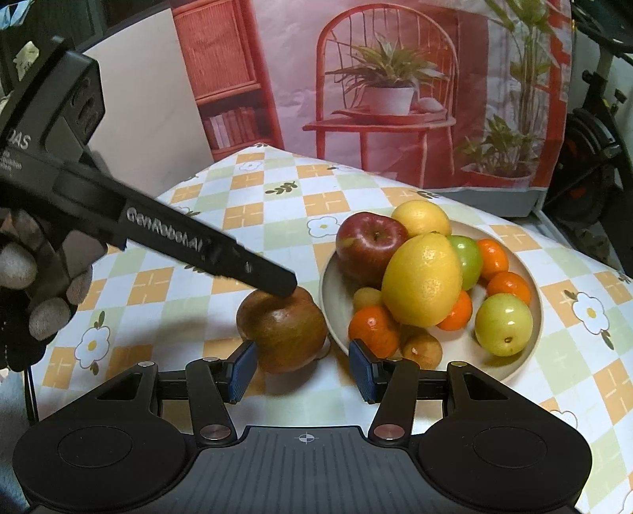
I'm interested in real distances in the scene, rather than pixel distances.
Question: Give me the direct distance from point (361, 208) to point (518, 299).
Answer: 0.224 m

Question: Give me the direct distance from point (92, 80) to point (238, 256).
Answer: 0.130 m

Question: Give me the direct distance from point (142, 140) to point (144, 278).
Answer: 0.979 m

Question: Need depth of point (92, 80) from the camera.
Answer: 0.099 m

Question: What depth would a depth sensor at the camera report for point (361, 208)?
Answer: 0.354 m

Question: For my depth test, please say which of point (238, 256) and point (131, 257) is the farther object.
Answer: point (131, 257)

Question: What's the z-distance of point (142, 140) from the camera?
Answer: 0.982 m

